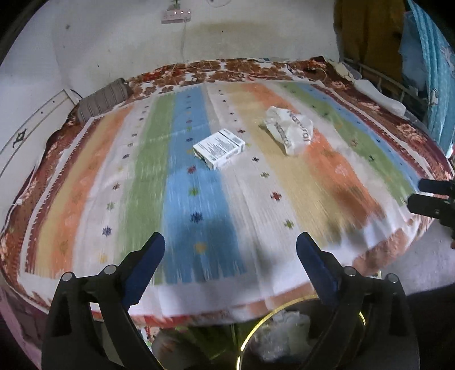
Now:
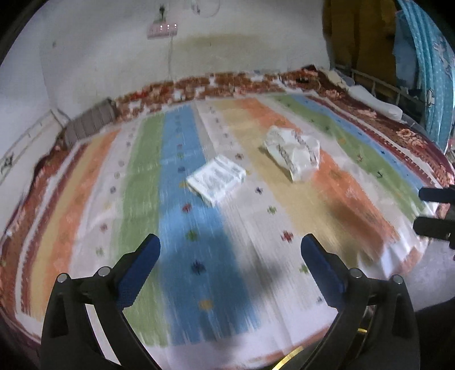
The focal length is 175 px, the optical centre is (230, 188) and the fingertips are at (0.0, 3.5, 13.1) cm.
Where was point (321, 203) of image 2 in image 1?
[310, 174]
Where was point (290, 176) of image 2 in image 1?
[284, 150]
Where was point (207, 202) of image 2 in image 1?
[210, 165]
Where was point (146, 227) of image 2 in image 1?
[154, 184]
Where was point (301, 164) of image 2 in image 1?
[294, 139]
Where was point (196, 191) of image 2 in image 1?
[200, 156]
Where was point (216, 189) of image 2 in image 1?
[218, 155]
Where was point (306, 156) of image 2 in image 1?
[299, 132]
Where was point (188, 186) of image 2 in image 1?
[194, 151]
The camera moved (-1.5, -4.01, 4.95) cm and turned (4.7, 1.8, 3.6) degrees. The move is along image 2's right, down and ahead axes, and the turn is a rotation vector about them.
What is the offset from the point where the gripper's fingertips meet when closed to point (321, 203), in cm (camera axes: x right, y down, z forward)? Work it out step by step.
Match in image 1: (310, 174)
Lens distortion: too large to triangulate
Depth by eye: about 29.9 cm
Right of the camera: about 17.4 cm
Down from the camera: about 3.0 cm
Offset = (right, down, depth) - fingertips = (17.4, 3.0, 29.9) - (0.0, 3.5, 13.1) = (17.4, -0.5, 16.8) cm
Is that point where the fingertips would close? no
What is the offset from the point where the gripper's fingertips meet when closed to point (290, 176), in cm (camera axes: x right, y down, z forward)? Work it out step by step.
Match in image 1: (284, 150)
Lens distortion: too large to triangulate
Depth by eye: about 35.9 cm
Right of the camera: about 12.9 cm
Down from the camera: about -2.5 cm
Offset = (right, down, depth) - fingertips = (12.9, -2.5, 35.9) - (0.0, 3.5, 13.1) = (12.9, -6.0, 22.8) cm
Is that point where the fingertips would close? no
